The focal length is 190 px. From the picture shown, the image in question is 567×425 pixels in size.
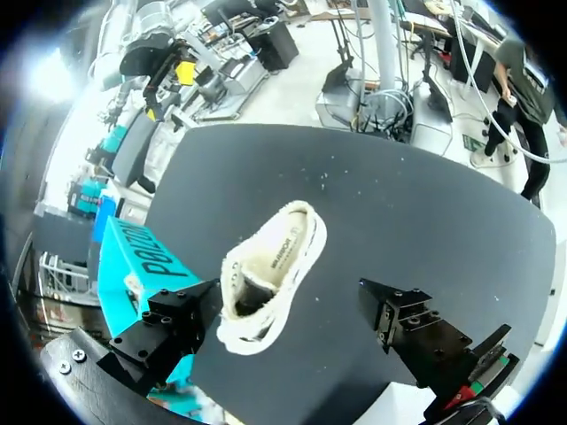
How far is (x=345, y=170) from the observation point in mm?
298

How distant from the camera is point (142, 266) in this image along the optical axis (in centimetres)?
25.2

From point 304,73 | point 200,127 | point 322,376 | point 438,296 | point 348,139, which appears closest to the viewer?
point 438,296

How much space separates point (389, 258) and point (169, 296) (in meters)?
0.263

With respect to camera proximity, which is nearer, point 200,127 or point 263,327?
point 263,327

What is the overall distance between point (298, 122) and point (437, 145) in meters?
1.008

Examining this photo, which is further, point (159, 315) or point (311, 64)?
point (311, 64)

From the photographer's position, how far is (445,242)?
207mm

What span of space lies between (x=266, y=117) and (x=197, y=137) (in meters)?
1.151

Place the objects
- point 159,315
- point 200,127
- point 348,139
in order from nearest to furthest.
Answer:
point 159,315, point 348,139, point 200,127

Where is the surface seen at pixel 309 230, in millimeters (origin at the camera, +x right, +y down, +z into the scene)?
(27, 17, 244)

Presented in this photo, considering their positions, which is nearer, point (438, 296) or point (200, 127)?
point (438, 296)

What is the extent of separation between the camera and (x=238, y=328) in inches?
8.25

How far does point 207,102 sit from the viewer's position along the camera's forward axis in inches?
73.41

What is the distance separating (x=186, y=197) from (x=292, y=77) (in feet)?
5.875

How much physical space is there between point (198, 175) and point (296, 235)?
33.4cm

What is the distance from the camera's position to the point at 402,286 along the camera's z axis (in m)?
0.219

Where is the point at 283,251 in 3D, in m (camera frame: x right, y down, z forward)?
(-0.007, 0.050, 0.277)

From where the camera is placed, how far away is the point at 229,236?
13.80 inches

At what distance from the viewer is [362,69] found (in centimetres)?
58.3

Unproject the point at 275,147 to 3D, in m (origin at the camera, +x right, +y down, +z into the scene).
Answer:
(-0.027, -0.145, 0.367)

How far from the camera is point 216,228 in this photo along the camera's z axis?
14.54 inches

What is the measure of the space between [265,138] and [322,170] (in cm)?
16.2
